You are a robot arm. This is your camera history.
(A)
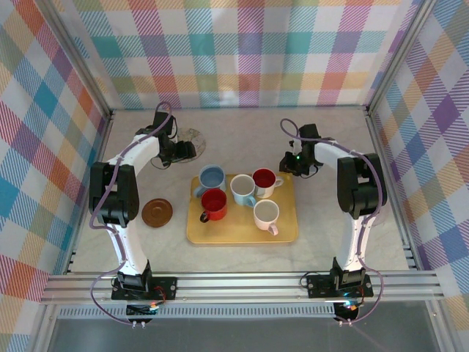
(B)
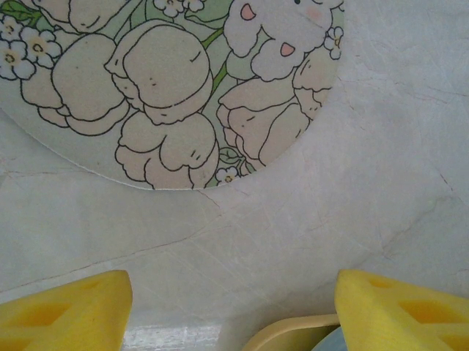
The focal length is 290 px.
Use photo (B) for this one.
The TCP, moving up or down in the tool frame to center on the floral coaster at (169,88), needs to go 5 cm up.
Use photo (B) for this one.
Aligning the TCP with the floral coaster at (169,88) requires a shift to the left.
